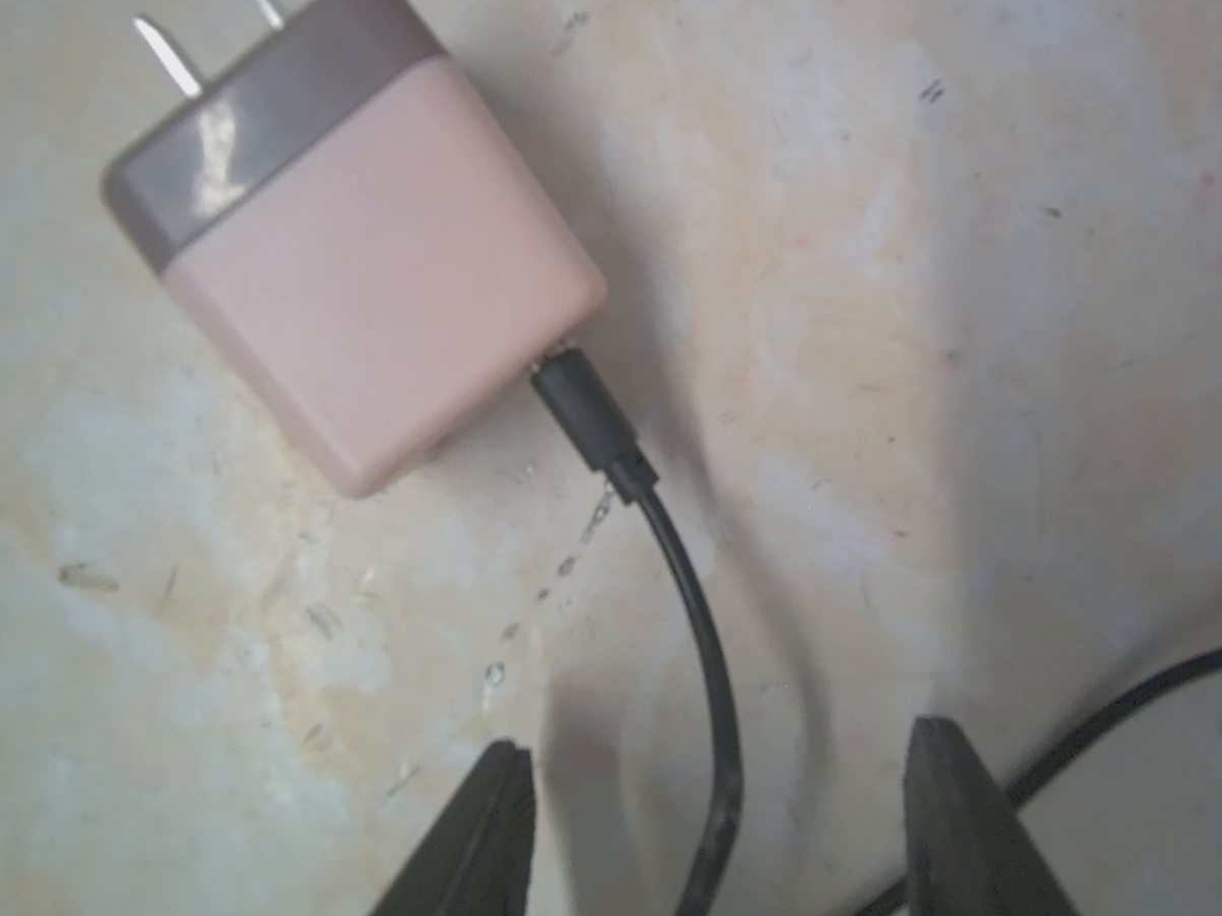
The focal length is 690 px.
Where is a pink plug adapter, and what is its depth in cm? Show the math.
Location: (334, 208)
Opposite edges: (185, 309), (473, 88)
Size in the image = √((473 − 185)² + (309 − 88)²) = 363 px
Actual size ≈ 3.9 cm
Depth = focal length × actual size / size in the image = 690 × 3.9 / 363 = 7.4 cm
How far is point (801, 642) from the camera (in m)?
0.109
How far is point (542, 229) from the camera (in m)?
0.080
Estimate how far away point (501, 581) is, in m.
0.106
